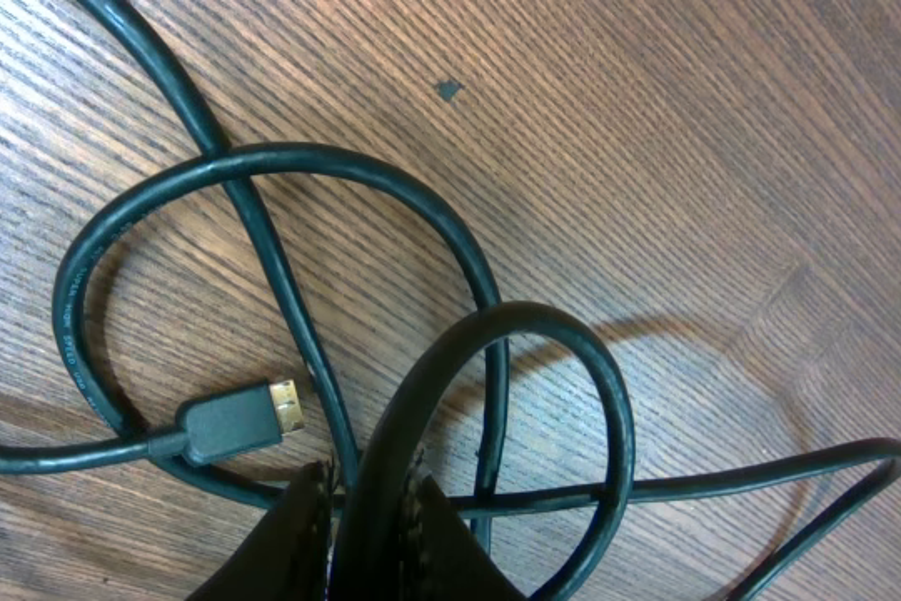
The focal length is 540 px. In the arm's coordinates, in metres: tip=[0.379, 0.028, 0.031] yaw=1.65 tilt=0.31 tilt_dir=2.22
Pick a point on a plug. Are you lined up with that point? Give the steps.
Plug: at (234, 423)
Where the gripper would land: (367, 493)
Error right in the picture ≈ -0.022 m
Error up in the picture ≈ -0.002 m
Picture right, in the arm's axes = (cos(yaw), sin(yaw)) = (cos(1.65), sin(1.65)) = (-0.079, 0.997)
Picture up, in the arm's axes = (-sin(yaw), cos(yaw)) = (-0.997, -0.079)
Move = error right × picture right + error up × picture up = -0.022 × (-0.079, 0.997) + (-0.002) × (-0.997, -0.079) = (0.004, -0.022) m
Goal = tip + move = (0.379, 0.028) + (0.004, -0.022) = (0.383, 0.006) m
Distance to move = √(0.004² + (-0.022)²) = 0.022 m
Lined up (within 0.02 m)? 0.022 ≥ 0.02, so no
